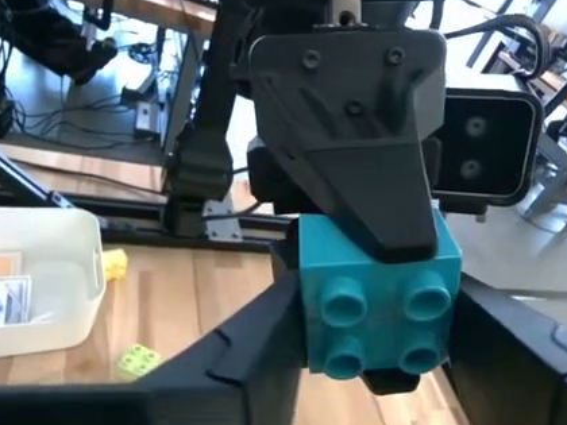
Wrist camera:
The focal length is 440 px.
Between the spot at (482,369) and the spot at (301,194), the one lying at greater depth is the spot at (301,194).
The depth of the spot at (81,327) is 48.5 cm.
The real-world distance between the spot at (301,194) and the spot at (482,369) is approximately 10.5 cm.
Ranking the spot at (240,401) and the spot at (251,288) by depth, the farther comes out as the spot at (251,288).
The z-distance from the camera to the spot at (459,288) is 8.8 cm.
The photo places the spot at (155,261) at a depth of 62.3 cm.
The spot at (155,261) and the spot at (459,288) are 57.6 cm apart.
